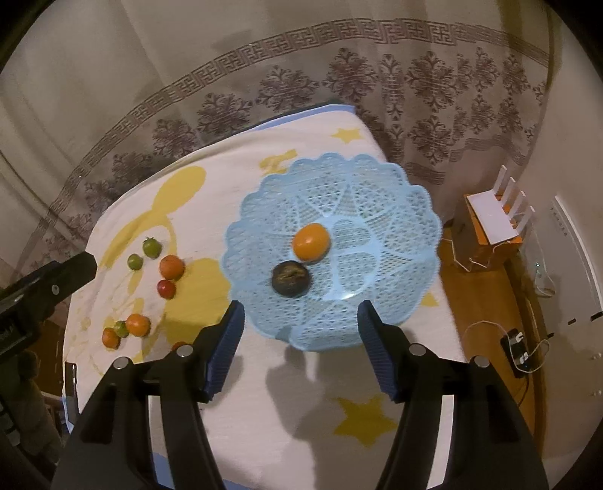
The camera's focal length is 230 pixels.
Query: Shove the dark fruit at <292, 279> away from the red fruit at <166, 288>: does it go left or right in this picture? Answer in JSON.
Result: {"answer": "right"}
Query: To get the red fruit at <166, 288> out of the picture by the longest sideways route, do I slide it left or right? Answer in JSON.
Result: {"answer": "right"}
